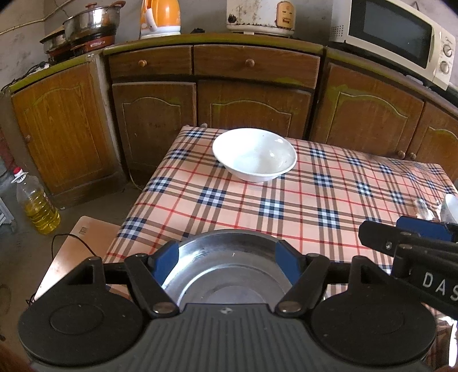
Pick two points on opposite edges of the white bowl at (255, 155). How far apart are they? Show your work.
True size ≈ 14.7 cm
Edges: (212, 145), (294, 164)
Apparent size = √((294 − 212)² + (164 − 145)²) = 84 px
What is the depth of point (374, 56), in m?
0.48
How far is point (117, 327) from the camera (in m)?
0.05
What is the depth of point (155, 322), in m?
0.05
